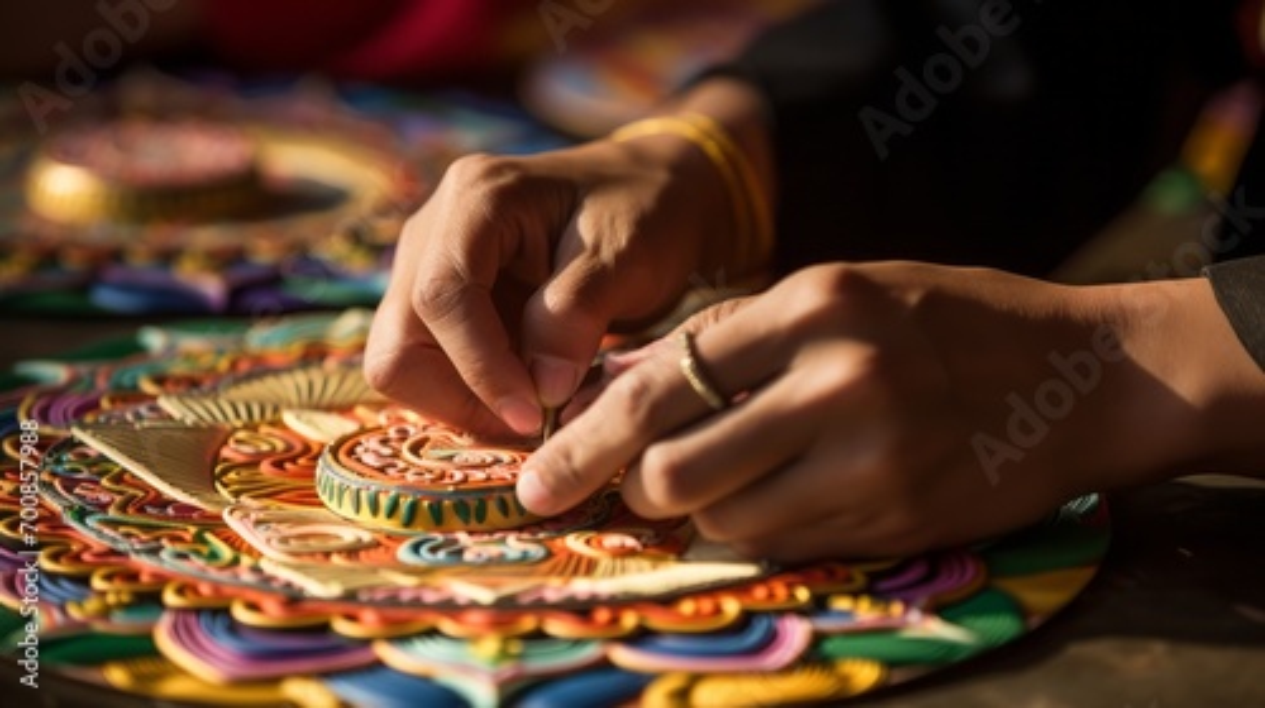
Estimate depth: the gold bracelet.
Around 841mm.
